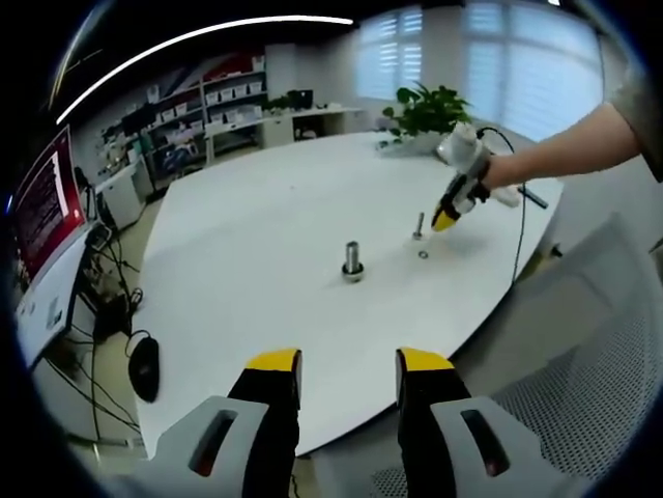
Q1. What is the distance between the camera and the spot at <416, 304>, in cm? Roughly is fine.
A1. Maybe 32 centimeters.

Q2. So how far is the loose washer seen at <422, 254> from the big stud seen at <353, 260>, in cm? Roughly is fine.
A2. ~15 centimeters

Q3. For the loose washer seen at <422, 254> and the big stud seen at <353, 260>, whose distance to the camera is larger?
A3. The loose washer sits farther back.

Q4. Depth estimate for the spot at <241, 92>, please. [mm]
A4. Somewhere near 3598 millimeters.

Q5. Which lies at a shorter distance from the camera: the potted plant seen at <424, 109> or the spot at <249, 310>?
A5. It looks like the spot at <249, 310> is nearer.

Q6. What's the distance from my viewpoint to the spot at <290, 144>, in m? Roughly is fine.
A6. Roughly 1.07 meters.

